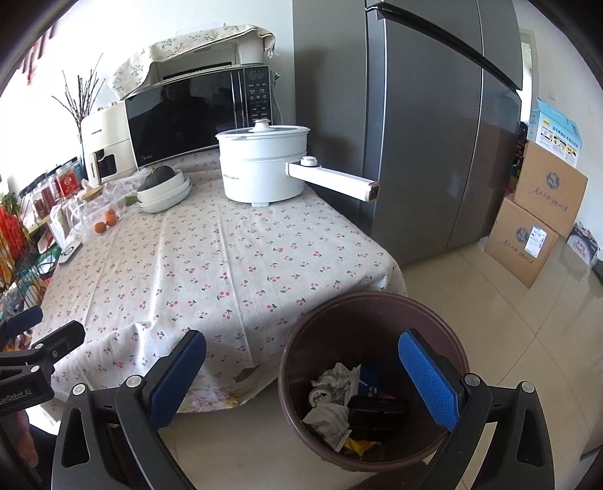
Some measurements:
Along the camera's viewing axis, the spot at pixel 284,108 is 849 millimetres out.
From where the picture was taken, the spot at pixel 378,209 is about 556 millimetres away.
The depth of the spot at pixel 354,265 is 353 millimetres.
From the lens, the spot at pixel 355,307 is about 353 millimetres away.
